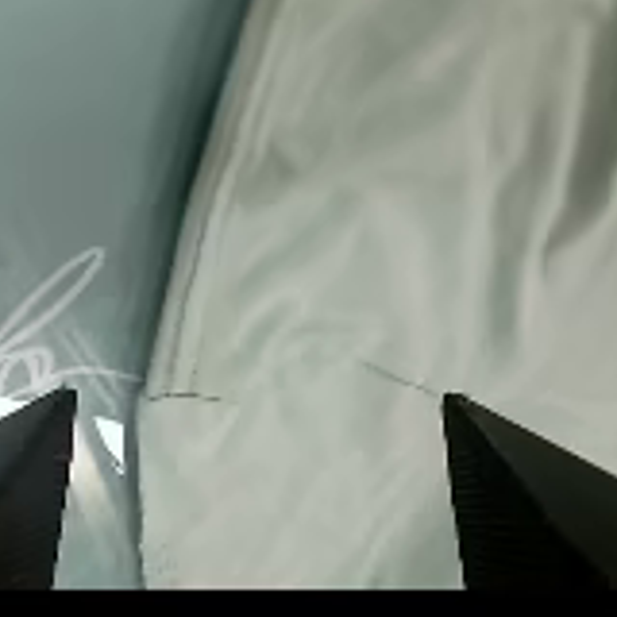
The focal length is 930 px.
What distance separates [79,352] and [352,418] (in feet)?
0.371

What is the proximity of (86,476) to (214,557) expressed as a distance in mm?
72

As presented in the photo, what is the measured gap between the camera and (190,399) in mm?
230

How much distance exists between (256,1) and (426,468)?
20.6 centimetres

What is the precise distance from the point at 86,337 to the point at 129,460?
4.6 centimetres

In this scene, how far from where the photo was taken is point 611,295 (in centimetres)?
35.3

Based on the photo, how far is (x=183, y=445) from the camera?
0.781 ft

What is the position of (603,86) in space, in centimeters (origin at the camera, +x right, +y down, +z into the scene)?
(8.6, -6.5, 27.3)

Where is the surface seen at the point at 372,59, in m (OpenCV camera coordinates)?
(0.014, -0.056, 0.206)

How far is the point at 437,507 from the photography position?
1.178ft

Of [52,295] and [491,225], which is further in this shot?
[491,225]

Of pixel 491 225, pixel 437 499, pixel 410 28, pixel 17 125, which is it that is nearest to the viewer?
pixel 17 125

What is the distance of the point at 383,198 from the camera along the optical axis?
9.33 inches

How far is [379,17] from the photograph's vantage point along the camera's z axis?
201 mm

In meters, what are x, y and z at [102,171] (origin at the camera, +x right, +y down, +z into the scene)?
(-0.039, -0.026, 0.173)

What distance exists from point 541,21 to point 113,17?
12.6 centimetres

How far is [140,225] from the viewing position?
18.7cm

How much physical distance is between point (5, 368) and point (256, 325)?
68 millimetres

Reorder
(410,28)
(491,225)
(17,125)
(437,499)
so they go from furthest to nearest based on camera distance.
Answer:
1. (437,499)
2. (491,225)
3. (410,28)
4. (17,125)

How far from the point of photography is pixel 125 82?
0.543 feet

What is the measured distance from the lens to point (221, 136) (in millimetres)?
187

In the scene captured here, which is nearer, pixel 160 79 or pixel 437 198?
pixel 160 79

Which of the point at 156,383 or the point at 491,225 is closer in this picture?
the point at 156,383
